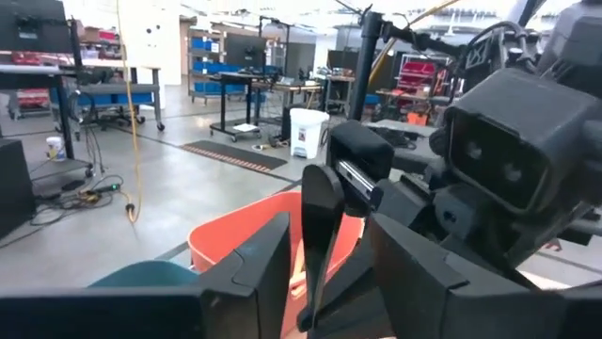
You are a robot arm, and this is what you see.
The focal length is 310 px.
Question: Can you tell me the distance from the gripper's fingers to the orange bin at x=218, y=235? I need it in millimeters.
Answer: 425 millimetres, roughly.

